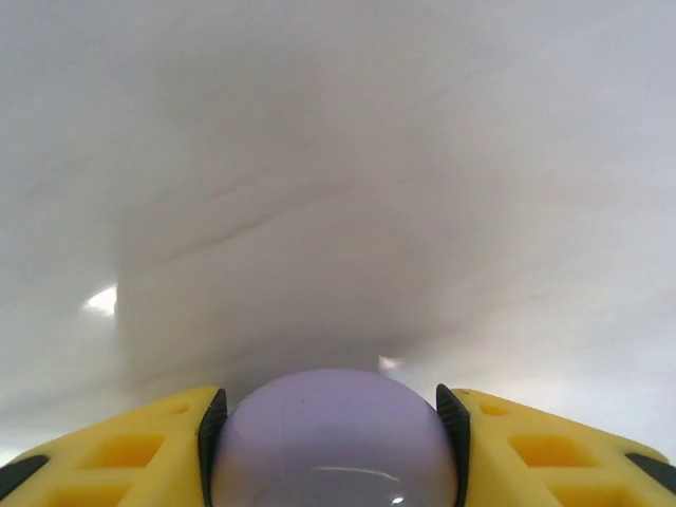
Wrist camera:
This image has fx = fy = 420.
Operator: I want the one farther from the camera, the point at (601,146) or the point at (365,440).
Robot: The point at (601,146)
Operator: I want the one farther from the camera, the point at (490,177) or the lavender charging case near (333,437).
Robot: The point at (490,177)
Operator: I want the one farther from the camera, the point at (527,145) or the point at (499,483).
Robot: The point at (527,145)
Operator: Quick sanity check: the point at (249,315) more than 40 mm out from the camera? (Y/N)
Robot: Y
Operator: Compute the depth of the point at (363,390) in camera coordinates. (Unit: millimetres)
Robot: 77 mm
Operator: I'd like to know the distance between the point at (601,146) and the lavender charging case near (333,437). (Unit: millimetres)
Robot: 89 mm
